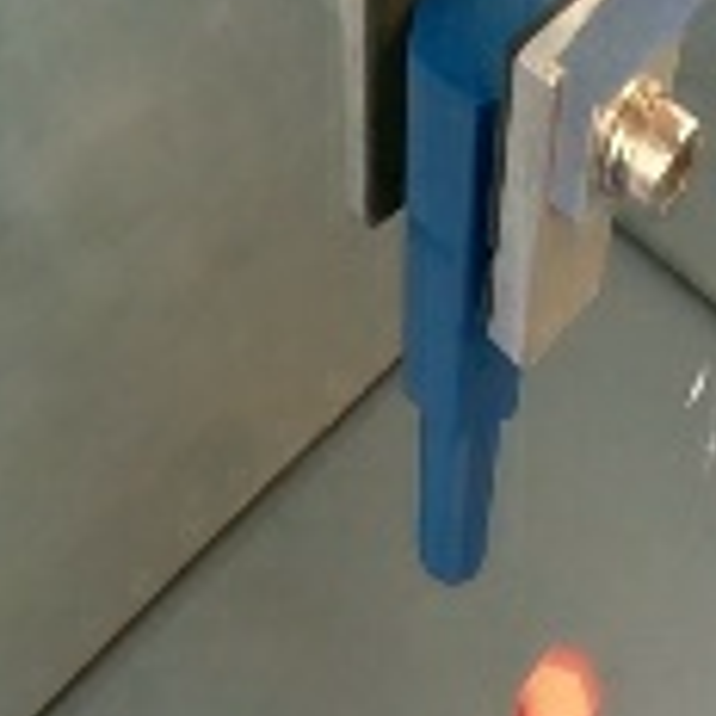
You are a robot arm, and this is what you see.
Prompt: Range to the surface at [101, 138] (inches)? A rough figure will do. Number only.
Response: 17

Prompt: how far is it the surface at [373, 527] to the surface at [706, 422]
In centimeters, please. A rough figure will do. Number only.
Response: 17

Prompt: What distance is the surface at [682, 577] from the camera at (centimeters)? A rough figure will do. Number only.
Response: 43

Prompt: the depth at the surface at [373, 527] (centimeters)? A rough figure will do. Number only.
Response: 45

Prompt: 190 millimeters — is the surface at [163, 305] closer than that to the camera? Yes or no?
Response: no

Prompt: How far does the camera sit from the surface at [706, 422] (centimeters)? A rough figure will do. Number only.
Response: 47

